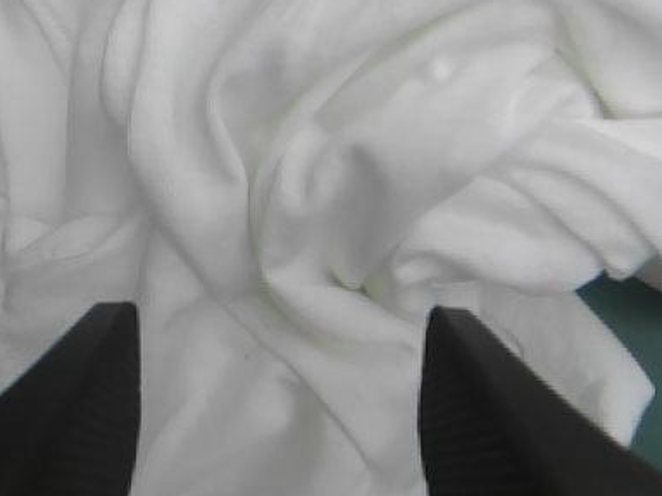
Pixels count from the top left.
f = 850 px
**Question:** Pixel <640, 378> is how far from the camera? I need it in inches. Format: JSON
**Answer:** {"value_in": 8.7}

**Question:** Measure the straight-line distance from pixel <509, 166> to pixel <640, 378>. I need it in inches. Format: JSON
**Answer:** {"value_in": 2.9}

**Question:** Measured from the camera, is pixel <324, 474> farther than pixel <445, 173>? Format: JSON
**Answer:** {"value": true}

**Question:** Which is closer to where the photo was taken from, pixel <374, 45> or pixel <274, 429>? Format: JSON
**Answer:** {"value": "pixel <374, 45>"}

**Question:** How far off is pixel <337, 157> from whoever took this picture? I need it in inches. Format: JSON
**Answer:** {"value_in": 6.8}

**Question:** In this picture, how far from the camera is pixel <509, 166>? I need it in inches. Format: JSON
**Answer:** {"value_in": 7.0}

